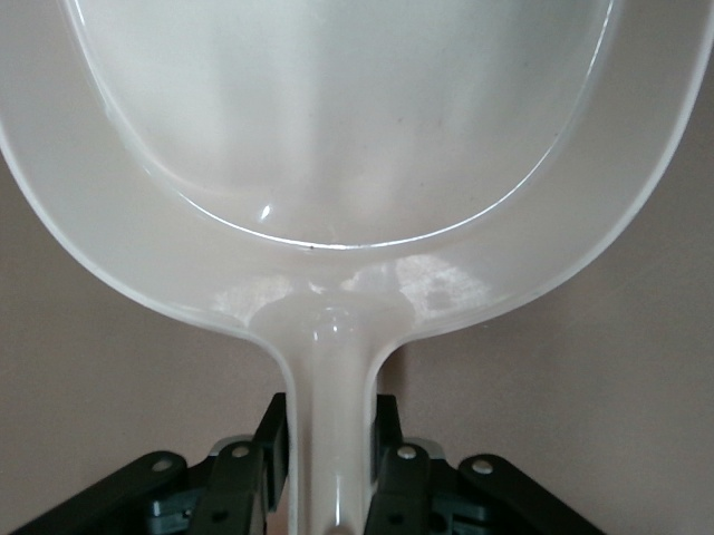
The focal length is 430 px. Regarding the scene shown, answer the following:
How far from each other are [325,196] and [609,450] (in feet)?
0.627

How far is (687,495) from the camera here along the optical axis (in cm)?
22.4

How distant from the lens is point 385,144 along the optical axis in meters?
0.171

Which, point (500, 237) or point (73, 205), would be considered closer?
point (73, 205)

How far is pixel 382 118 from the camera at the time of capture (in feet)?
0.553

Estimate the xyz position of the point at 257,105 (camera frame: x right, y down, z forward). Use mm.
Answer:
(-40, -65, 168)

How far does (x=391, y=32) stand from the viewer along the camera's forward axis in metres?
0.158

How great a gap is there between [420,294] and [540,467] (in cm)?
13.5

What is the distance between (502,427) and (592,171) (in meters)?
0.133

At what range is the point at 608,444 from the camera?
0.217 metres

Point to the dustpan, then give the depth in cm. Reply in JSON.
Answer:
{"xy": [357, 167], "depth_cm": 17.4}

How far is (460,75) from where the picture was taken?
162mm

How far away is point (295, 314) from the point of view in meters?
0.153

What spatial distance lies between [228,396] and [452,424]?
0.375ft

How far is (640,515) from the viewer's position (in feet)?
0.752

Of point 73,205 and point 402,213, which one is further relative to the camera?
point 402,213

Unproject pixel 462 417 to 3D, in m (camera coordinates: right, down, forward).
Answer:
(0.051, 0.073, 0.216)

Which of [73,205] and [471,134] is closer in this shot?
[73,205]
